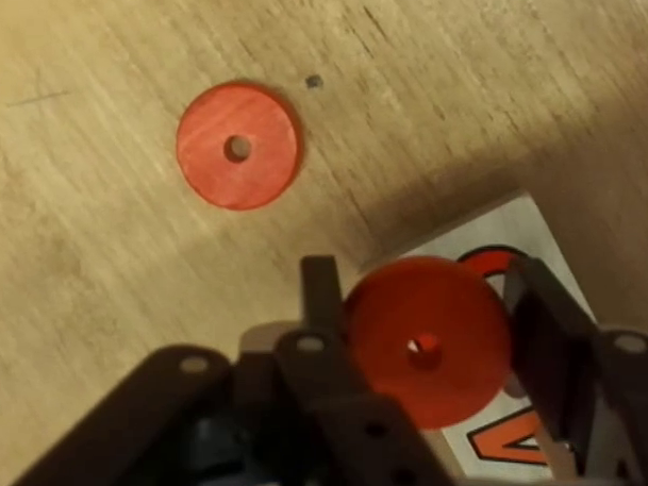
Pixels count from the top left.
estimated depth of the spot at 237,255:
239 mm
the spot at 135,50 distance from lens:
227 mm
nearest pick (the orange-red round wooden block @ 434,306, the spot at 403,89):
The orange-red round wooden block @ 434,306
the spot at 382,82 camera range:
224 mm
the orange-red round wooden block @ 434,306 to the spot at 135,50 straight line:
124 mm
the spot at 237,255 to the spot at 139,24 dist:
75 mm
the spot at 3,281 depth:
246 mm
3D distance between the spot at 403,89 and the spot at 382,82:
6 mm
